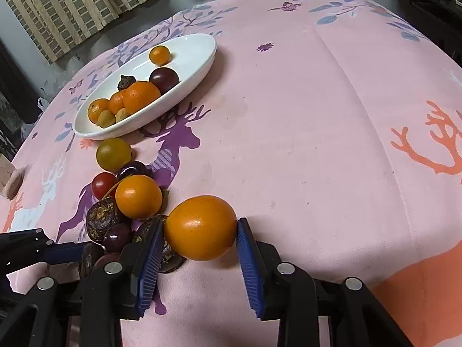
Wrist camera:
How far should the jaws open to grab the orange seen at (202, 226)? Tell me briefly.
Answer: Around 1.5 inches across.
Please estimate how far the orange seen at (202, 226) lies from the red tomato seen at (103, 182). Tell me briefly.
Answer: ~5.6 inches
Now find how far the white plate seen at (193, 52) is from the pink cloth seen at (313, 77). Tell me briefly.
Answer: About 8.8 inches.
